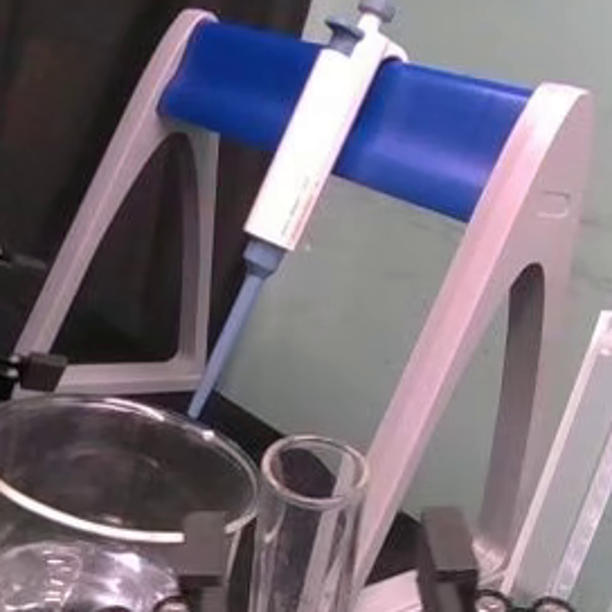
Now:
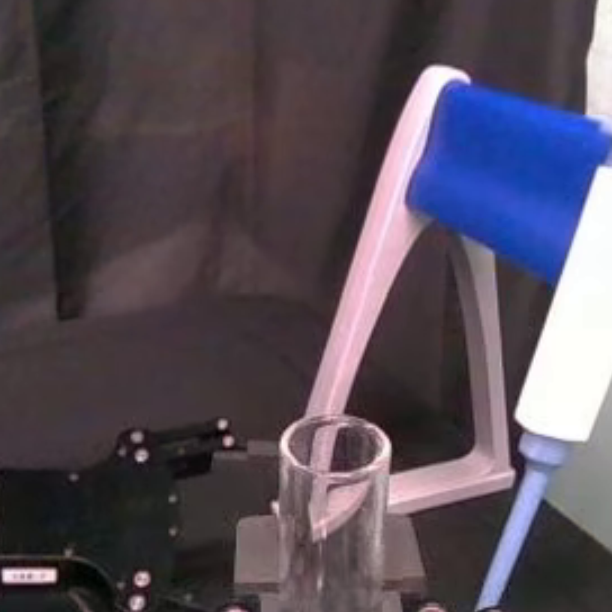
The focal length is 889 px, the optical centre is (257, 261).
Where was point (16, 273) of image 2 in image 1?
out of view
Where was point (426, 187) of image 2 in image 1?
[176, 96]
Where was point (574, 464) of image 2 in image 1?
hidden
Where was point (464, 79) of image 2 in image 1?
[213, 19]
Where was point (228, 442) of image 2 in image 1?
out of view
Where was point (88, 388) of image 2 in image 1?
out of view
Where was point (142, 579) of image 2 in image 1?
out of view
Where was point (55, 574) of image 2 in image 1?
out of view
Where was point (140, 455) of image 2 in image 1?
out of view
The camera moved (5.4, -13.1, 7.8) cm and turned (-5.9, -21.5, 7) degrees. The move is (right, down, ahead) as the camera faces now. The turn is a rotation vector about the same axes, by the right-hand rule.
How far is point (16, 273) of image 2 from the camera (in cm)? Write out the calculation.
Match in image 1: out of view, so can't triangulate
Estimated depth ≈ 77.8 cm
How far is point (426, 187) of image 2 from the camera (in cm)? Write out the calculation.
Match in image 1: (176, 96)
Lens distortion: small
Without the rotation = (176, 96) rotated by (5.9, 21.5, -7) degrees = (491, -18)
Parallax in y = -18 - 187 = -205 px
Pixels from centre = -18 - 261 = -279 px
Depth = (focal length × move down - pixels from centre × move ahead) / parallax = (889 × (-13.1) - (-279) × 7.8) / (-205) = (-11645.9 - (-2176.2)) / (-205) = -9469.7 / (-205) = 46.2 cm
